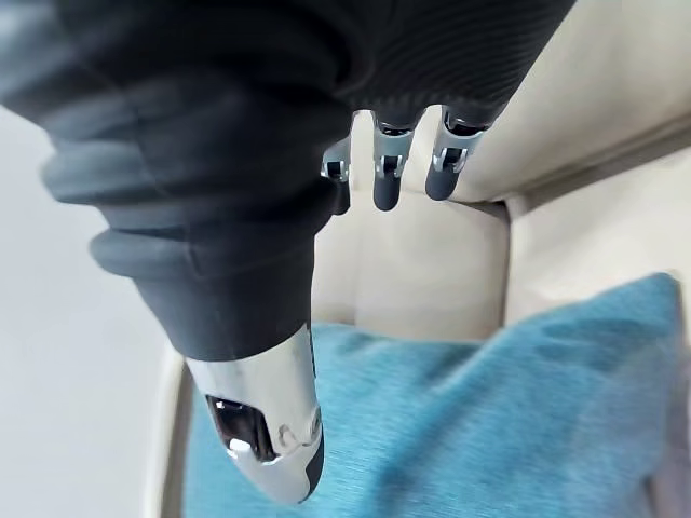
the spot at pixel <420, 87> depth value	0.071 metres
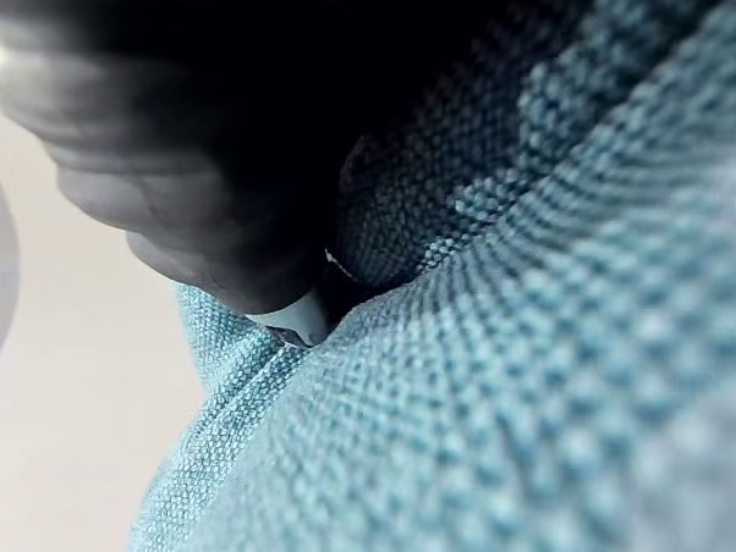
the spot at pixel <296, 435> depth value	0.064 metres
